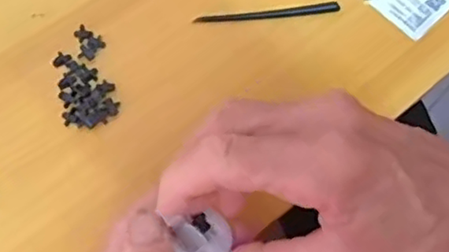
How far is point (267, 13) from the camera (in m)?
0.37
